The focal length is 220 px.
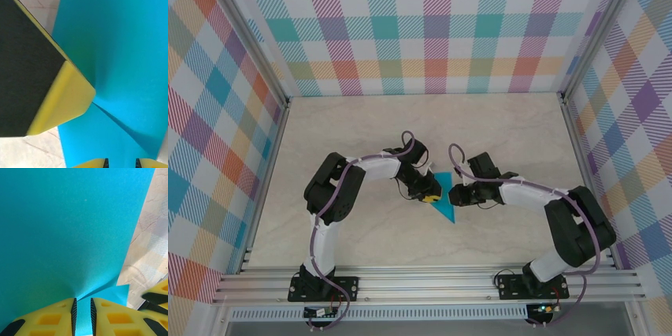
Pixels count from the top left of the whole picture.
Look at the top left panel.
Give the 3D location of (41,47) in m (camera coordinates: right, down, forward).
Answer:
(-0.015, -0.013, 0.085)

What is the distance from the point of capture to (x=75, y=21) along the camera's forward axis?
0.14 metres

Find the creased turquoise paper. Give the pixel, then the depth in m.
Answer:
[144,47], 0.114 m

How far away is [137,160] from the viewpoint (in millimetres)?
84

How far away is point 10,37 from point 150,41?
6.7 centimetres

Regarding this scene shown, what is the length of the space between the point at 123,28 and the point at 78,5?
0.116 ft

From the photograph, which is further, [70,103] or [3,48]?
[70,103]

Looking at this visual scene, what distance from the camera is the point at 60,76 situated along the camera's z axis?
90 mm

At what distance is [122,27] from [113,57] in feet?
0.06

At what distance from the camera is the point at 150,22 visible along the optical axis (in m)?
0.11

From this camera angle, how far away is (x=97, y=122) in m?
0.13

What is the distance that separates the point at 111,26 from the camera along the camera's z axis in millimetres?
126

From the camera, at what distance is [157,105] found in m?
0.11

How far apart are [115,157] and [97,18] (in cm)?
8.2

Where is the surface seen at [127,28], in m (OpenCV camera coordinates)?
(0.024, -0.030, 0.120)

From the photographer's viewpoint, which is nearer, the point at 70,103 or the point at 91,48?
the point at 70,103

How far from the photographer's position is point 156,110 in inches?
4.38

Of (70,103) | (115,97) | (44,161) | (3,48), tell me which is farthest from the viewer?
(44,161)
